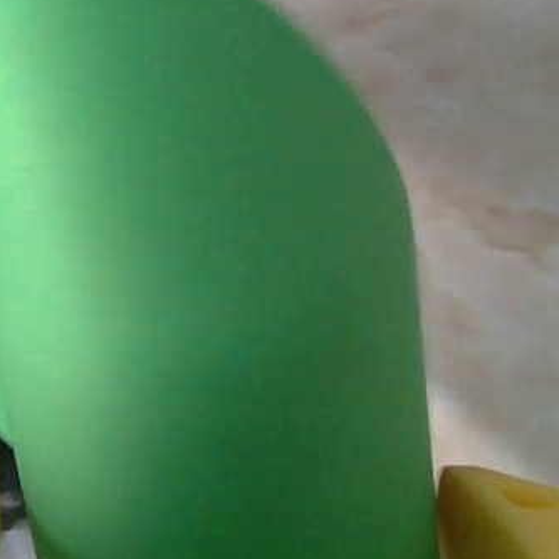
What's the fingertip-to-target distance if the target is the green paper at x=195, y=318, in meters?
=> 0.04 meters.
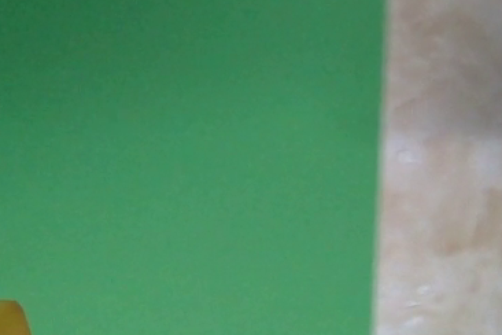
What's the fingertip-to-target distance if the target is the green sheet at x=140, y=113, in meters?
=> 0.12 meters.
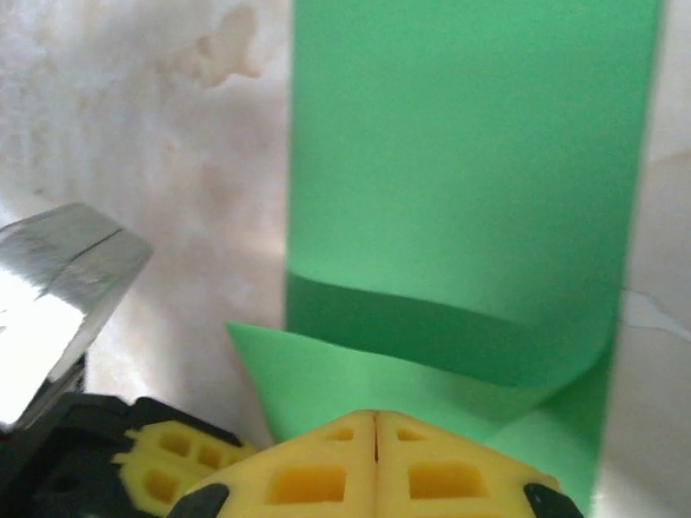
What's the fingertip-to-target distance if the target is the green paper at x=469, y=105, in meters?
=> 0.08 meters.
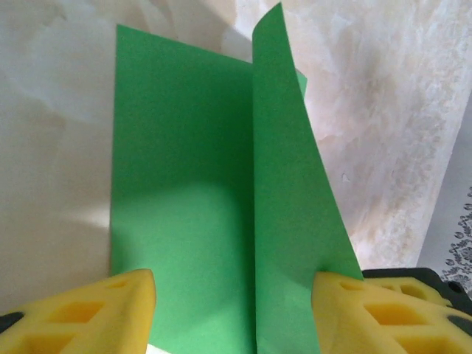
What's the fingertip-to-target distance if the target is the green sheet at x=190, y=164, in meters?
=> 0.05 meters.
